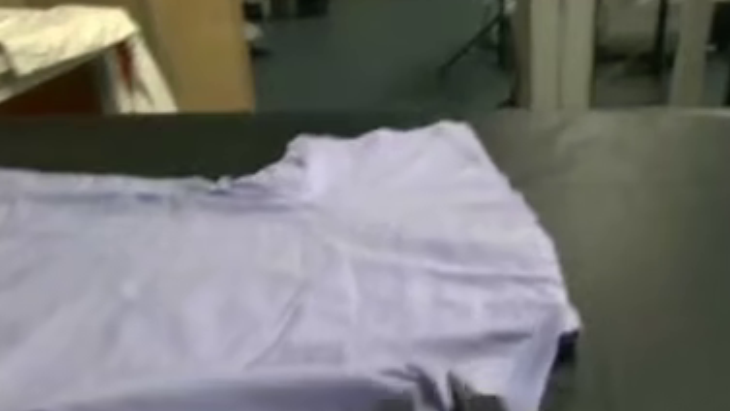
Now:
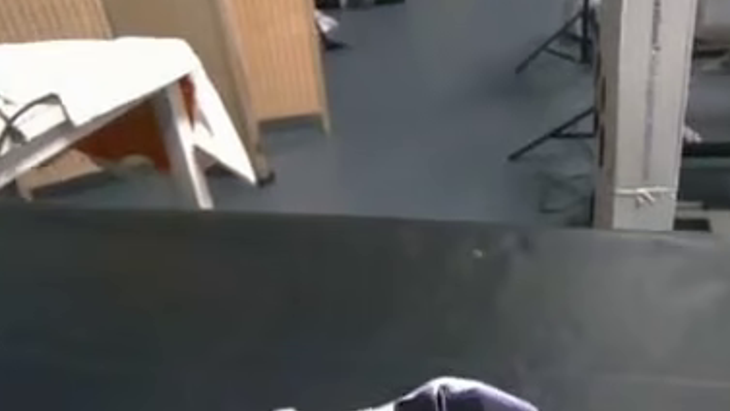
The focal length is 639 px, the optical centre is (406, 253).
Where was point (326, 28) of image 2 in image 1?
[251, 36]
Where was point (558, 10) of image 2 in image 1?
[475, 17]
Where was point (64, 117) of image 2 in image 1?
[7, 66]
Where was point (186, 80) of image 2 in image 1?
[125, 46]
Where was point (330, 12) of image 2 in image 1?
[254, 22]
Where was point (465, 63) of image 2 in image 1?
[389, 67]
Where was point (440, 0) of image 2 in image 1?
[362, 12]
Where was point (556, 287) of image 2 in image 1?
[483, 141]
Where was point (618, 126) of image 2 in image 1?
[532, 91]
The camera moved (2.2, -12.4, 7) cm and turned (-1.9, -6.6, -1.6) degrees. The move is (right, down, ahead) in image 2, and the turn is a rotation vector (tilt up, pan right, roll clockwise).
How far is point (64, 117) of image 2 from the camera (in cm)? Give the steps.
In image 1: (7, 66)
Lens distortion: small
Corrected for the turn = (7, 66) rotated by (1.9, 6.6, 1.6) degrees = (105, 45)
Disparity in y = 45 - 117 = -72 px
Pixels from centre = 45 - 253 = -208 px
Depth = (focal length * move down - pixels from centre * move ahead) / disparity = (639 * (-12.4) - (-208) * 7) / (-72) = (-7923.6 - (-1456)) / (-72) = -6467.6 / (-72) = 89.8 cm
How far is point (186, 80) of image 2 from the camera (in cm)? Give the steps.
In image 1: (125, 46)
Lens distortion: small
Corrected for the turn = (125, 46) rotated by (1.9, 6.6, 1.6) degrees = (212, 25)
Disparity in y = 25 - 80 = -55 px
Pixels from centre = 25 - 253 = -228 px
Depth = (focal length * move down - pixels from centre * move ahead) / disparity = (639 * (-12.4) - (-228) * 7) / (-55) = (-7923.6 - (-1596)) / (-55) = -6327.6 / (-55) = 115.0 cm
